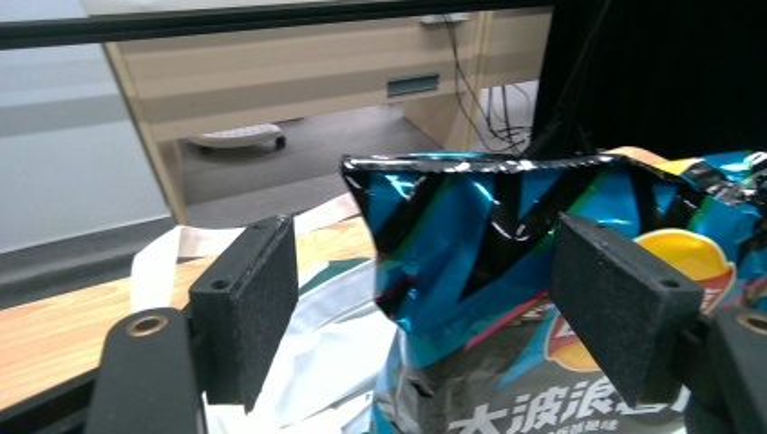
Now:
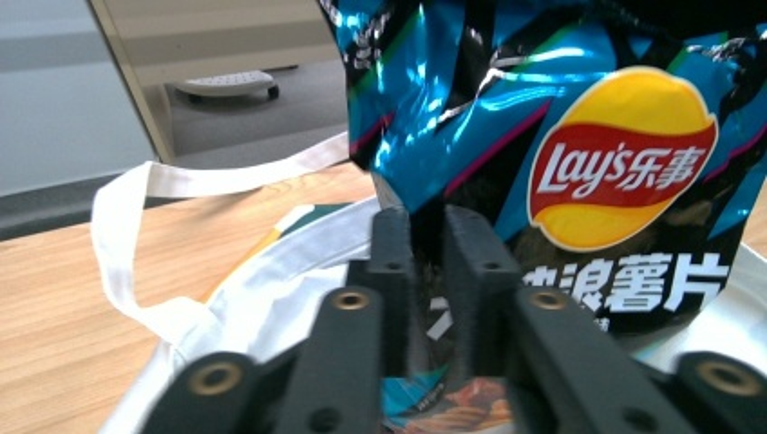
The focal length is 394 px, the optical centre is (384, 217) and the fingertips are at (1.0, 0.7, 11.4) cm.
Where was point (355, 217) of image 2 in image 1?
[367, 275]
